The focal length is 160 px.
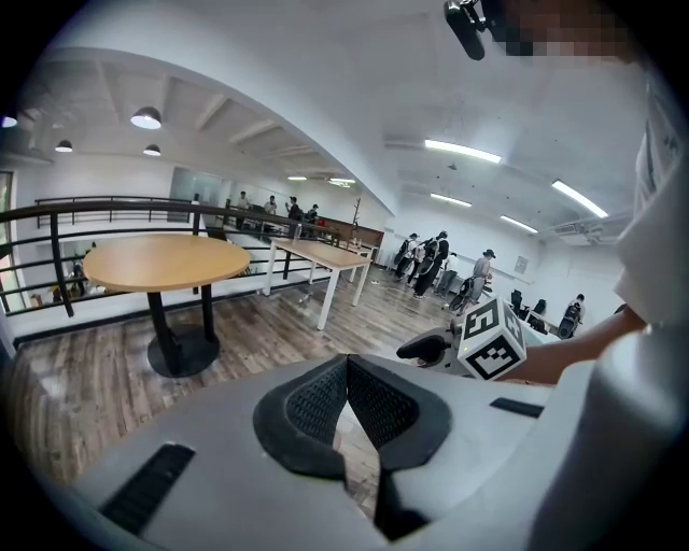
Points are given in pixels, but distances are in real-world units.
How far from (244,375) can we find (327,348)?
2.468 feet

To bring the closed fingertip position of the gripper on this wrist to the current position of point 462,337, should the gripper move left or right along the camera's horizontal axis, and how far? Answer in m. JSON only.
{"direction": "right", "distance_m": 0.144}

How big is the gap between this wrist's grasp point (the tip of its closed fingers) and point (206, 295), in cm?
127.2

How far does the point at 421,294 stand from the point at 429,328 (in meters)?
1.572

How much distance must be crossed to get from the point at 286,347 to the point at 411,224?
563.2 centimetres

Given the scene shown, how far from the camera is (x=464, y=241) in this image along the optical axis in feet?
16.015

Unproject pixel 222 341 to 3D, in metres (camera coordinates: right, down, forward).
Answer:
(-0.998, 0.543, 1.081)

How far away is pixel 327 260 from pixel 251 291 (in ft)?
3.697

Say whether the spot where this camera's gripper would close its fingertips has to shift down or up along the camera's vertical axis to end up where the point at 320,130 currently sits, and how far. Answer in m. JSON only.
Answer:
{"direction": "up", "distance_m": 2.061}

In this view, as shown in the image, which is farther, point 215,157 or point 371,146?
point 215,157

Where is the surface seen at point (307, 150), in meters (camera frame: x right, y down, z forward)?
(-1.210, -3.932, 4.331)

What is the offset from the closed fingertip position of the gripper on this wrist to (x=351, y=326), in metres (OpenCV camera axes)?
(0.060, 0.572, 1.799)

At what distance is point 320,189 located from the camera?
571.3 cm

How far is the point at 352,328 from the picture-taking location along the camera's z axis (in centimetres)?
187.3

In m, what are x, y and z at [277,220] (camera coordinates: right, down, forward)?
(-0.906, -0.724, 2.002)

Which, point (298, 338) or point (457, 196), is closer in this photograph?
point (298, 338)

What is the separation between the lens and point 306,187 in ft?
18.906

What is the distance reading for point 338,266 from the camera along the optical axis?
1.484m

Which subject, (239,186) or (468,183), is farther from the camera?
(239,186)

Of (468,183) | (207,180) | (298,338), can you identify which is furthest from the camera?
(207,180)

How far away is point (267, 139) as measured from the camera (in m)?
4.055

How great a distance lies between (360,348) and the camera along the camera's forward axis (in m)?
1.576

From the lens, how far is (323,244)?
237.7cm

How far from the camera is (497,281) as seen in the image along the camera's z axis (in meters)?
4.573

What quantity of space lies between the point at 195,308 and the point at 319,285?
1.882 metres

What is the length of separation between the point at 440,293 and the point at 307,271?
4116mm

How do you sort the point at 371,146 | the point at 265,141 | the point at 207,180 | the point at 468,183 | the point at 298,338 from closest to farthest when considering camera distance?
1. the point at 298,338
2. the point at 371,146
3. the point at 468,183
4. the point at 265,141
5. the point at 207,180
